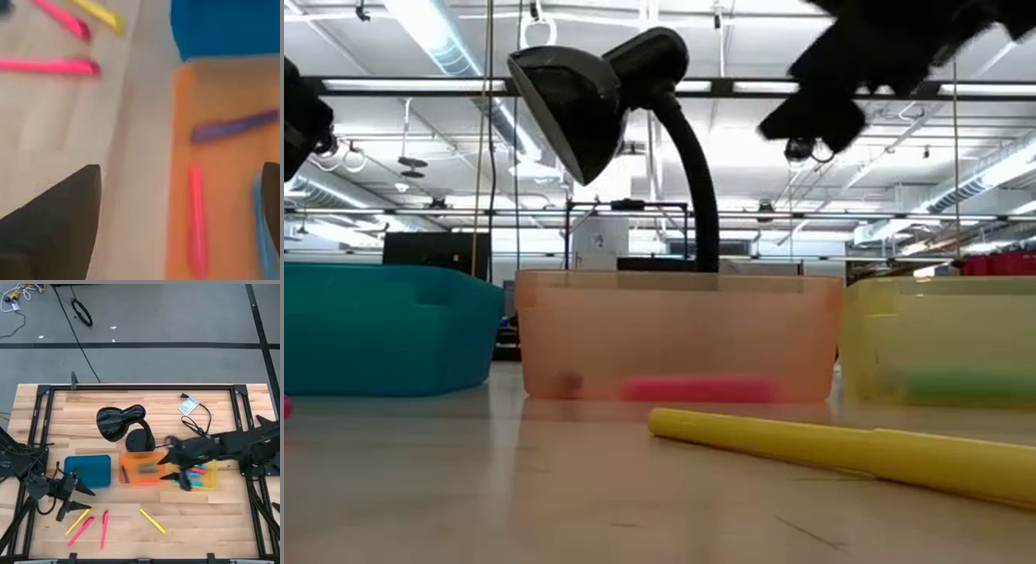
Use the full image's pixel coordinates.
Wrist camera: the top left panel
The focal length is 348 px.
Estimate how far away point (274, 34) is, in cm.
28.7
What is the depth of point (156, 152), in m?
0.308
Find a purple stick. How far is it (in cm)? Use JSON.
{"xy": [235, 125], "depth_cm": 30.2}
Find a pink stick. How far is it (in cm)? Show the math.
Location: (197, 218)
Endpoints: (198, 165), (198, 276)
Span in pixels = 276 - 165 = 111 px
Actual span ≈ 8.7 cm
Depth = focal length × actual span / span in pixels = 348 × 8.7 / 111 = 27.3 cm
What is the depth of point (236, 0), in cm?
40.0
